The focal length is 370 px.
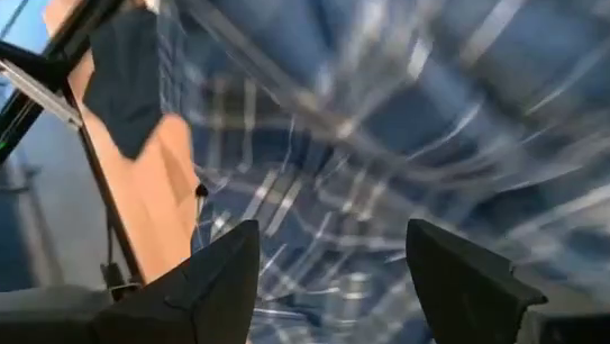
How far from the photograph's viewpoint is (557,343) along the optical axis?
52 millimetres

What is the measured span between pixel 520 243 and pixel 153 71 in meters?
0.486

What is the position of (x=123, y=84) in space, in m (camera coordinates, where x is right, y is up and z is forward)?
(-0.272, 0.130, 0.539)

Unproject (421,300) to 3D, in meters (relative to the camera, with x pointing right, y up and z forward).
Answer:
(0.031, -0.034, 0.095)

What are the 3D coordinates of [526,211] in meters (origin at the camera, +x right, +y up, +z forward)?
(0.140, -0.025, 0.231)

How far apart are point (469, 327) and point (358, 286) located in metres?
0.222

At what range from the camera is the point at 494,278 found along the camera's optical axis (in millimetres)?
68

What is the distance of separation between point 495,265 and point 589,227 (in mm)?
205

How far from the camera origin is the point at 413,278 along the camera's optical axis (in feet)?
0.327

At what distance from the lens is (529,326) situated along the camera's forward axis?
0.057m

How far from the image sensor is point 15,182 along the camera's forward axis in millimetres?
2308

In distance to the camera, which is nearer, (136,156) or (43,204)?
(136,156)

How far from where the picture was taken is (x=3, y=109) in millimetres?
690

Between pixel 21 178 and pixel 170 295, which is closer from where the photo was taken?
pixel 170 295

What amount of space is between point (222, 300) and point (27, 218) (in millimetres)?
2752

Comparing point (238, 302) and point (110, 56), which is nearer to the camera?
point (238, 302)

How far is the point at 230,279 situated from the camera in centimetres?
7.5

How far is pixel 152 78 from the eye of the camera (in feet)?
1.676

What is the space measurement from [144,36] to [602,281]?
0.575 meters

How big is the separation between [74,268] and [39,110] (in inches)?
65.04

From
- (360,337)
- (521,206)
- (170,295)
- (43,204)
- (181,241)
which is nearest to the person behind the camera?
(170,295)

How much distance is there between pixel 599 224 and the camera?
223 millimetres

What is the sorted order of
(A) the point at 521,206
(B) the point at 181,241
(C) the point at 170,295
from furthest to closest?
1. (B) the point at 181,241
2. (A) the point at 521,206
3. (C) the point at 170,295
